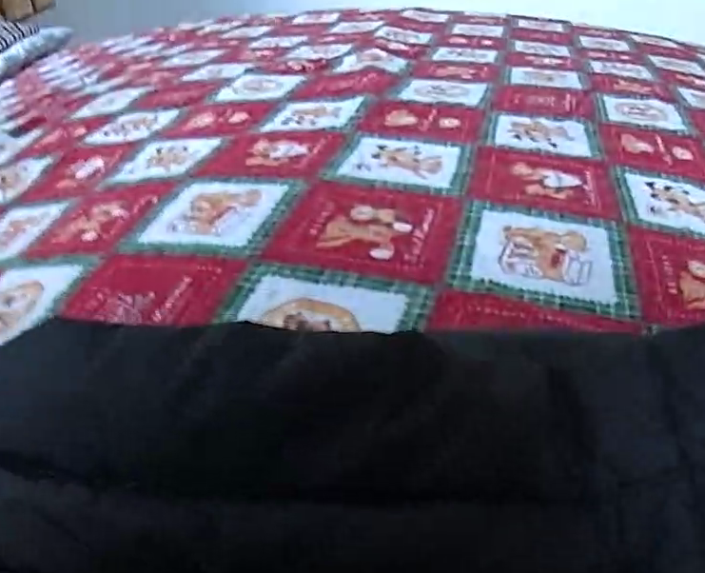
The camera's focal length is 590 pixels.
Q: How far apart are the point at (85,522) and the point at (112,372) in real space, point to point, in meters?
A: 0.033 metres
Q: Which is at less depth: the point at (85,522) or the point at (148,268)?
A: the point at (85,522)
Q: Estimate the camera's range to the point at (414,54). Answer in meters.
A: 0.610 metres
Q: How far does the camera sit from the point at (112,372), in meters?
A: 0.122 metres
